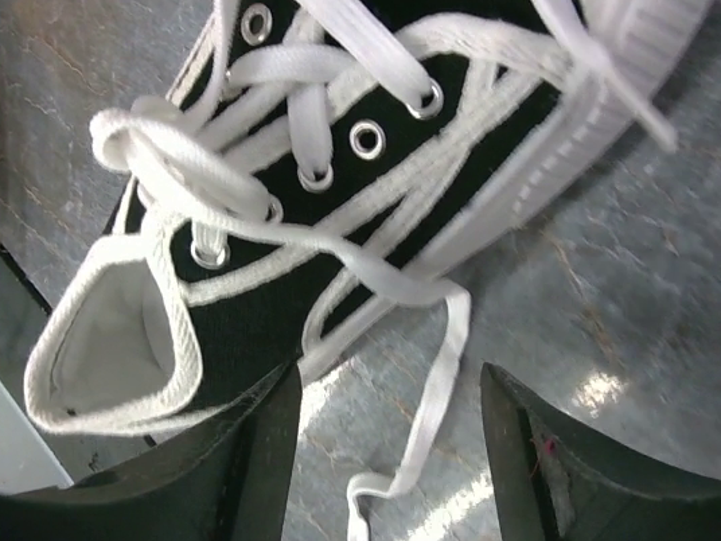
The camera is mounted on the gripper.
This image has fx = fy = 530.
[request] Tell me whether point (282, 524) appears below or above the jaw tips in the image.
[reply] below
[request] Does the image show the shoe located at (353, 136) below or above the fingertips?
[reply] above
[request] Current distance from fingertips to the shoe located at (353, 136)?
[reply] 6.6 centimeters
